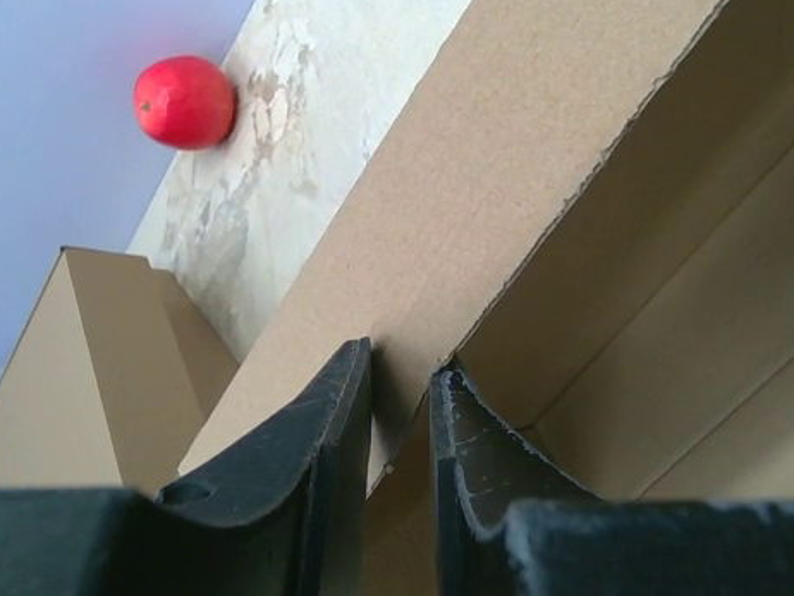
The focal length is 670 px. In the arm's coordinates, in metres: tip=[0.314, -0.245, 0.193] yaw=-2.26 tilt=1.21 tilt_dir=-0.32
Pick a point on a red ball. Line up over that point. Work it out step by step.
Red ball: pixel (184, 100)
Spot straight below the gripper: (709, 375)
Offset right in the image ≈ -0.368 m
Offset up in the image ≈ 0.219 m
Image right, in the arm's axes = (cos(yaw), sin(yaw)) = (cos(-2.26), sin(-2.26)) = (-0.636, -0.772)
Image up, in the arm's axes = (-sin(yaw), cos(yaw)) = (0.772, -0.636)
Move = offset right × image right + offset up × image up = -0.368 × (-0.636, -0.772) + 0.219 × (0.772, -0.636) = (0.403, 0.145) m
Goal = tip + move = (0.314, -0.245) + (0.403, 0.145) = (0.717, -0.100) m
Length of the move = √(0.403² + 0.145²) = 0.428 m
Lined up to begin with (within 0.02 m)? 0.428 ≥ 0.02, so no
